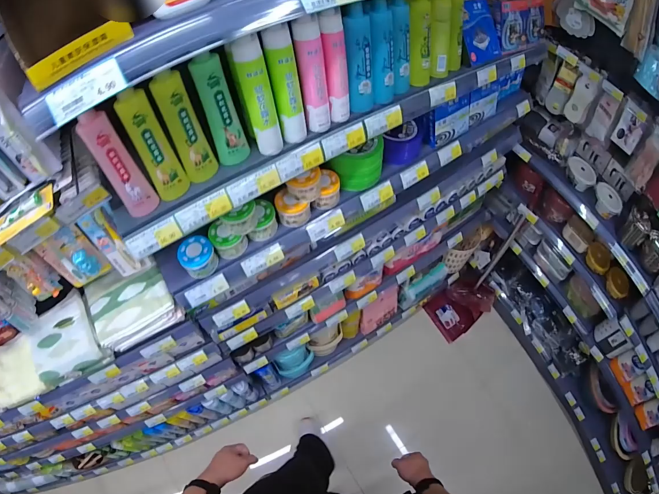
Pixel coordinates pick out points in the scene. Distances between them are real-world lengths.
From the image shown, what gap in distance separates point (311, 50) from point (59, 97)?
0.323 m

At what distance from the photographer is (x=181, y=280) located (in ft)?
2.057

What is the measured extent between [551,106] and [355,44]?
3.670ft

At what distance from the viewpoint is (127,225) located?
1.526 feet

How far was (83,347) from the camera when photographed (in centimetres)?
59.2

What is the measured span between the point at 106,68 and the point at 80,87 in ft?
0.108

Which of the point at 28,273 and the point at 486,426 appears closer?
the point at 28,273

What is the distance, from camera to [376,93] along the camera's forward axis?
1.838 ft

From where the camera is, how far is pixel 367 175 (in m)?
0.732

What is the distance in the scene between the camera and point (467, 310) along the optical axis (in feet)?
5.780

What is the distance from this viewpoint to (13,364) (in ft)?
1.859

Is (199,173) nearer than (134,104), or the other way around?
(134,104)

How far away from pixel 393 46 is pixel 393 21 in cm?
4.5

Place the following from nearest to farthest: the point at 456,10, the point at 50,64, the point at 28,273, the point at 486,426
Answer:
the point at 50,64
the point at 28,273
the point at 456,10
the point at 486,426

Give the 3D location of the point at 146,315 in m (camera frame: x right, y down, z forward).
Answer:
(-0.367, 0.144, 0.639)

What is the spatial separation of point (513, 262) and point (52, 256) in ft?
6.339

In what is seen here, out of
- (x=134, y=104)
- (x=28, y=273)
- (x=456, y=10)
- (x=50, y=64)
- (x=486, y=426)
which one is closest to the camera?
(x=50, y=64)

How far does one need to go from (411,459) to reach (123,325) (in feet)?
2.295

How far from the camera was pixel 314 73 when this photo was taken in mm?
455

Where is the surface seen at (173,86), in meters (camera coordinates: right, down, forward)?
(-0.183, -0.199, 0.369)

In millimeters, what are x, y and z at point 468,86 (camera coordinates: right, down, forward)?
(341, -355, 712)

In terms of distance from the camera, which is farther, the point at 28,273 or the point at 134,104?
the point at 28,273

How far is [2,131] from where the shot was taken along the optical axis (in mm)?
289
